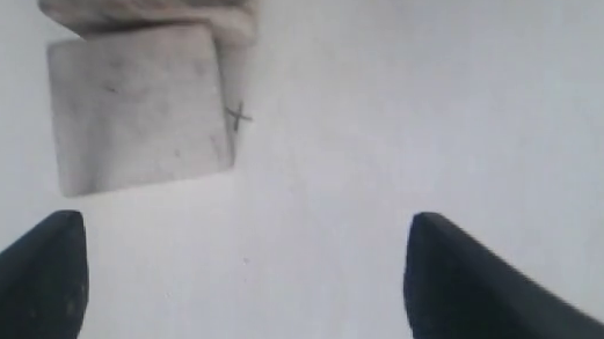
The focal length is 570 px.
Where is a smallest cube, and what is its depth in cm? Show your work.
Position in the image: (139, 111)
Opposite edges: (52, 120), (223, 97)
Size in the image = √((223 − 52)² + (120 − 97)²) = 173 px
Physical size ≈ 4.0 cm
Depth = focal length × physical size ÷ size in the image = 570 × 4.0 ÷ 173 = 13.2 cm
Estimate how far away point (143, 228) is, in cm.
17.0
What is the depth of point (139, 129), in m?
0.134
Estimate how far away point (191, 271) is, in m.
0.168
